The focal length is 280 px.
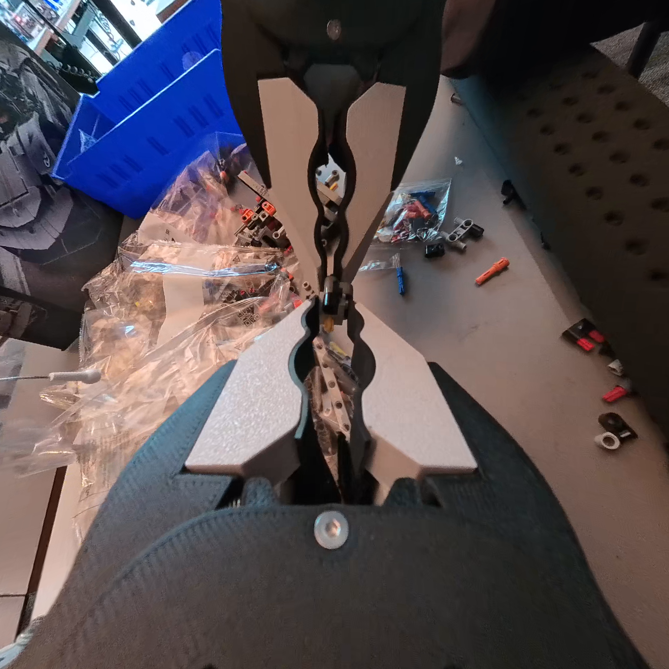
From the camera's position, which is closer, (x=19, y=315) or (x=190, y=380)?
(x=190, y=380)

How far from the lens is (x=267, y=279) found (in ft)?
0.92

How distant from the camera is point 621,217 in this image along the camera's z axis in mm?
166

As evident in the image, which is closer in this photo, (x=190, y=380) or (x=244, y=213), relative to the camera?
(x=190, y=380)

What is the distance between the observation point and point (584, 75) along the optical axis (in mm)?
210

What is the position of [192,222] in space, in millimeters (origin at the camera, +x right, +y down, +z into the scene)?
(-177, -140, 350)

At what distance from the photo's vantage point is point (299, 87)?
4.72 inches

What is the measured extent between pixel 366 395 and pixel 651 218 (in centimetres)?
20.5

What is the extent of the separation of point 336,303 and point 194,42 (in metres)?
0.56

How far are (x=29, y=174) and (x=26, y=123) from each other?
0.08 meters

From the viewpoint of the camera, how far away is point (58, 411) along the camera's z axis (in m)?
0.36

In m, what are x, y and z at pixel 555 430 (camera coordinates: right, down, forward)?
(0.128, 0.056, 0.163)

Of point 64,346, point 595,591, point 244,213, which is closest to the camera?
point 595,591

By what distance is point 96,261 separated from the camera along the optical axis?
41.8cm

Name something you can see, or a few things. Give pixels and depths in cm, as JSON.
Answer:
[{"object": "plastic bags", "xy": [152, 325], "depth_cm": 30.8}, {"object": "blue pin", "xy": [400, 279], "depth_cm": 22.9}, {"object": "grey table", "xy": [470, 344], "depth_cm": 19.7}, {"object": "orange pin", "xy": [492, 270], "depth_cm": 20.3}]

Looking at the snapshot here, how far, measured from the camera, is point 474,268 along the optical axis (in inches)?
8.44

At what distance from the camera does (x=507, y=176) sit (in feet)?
0.75

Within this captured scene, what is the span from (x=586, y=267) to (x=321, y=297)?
160 mm
